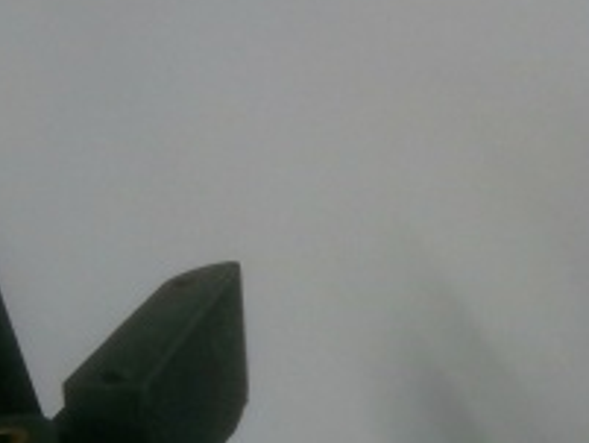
spatial distance the surface at column 441, row 121 to the surface at column 189, row 51 (inches) = 3.8
the surface at column 48, row 215 depth (from camera) (inches) = 8.7
the surface at column 391, row 385 distance to camera (inches) = 6.7
the surface at column 48, row 215–the surface at column 238, row 118 distance (inches) = 2.7
nearest to cam (the surface at column 189, row 51|the surface at column 441, row 121) = surface at column 441, row 121
the surface at column 540, row 95 range from camera (inches) = 8.2
camera-to-surface at column 238, row 118 distance (inches) = 8.9
